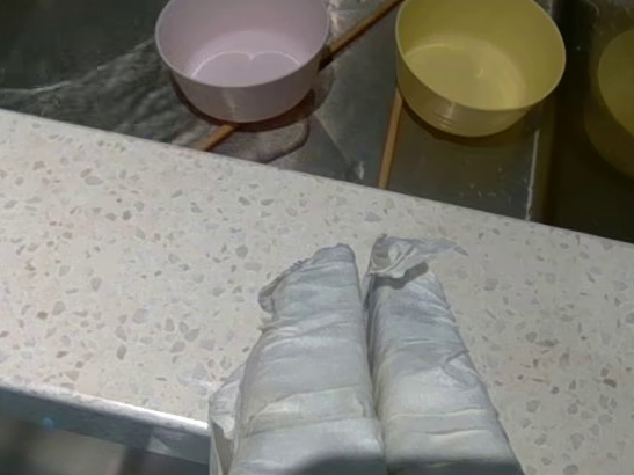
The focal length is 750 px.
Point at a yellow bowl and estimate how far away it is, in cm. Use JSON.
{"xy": [481, 50], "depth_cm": 55.3}
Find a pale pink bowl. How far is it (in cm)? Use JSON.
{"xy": [243, 24], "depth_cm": 55.0}
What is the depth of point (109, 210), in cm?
25.0
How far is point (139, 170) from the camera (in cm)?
25.7
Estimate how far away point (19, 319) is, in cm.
23.3
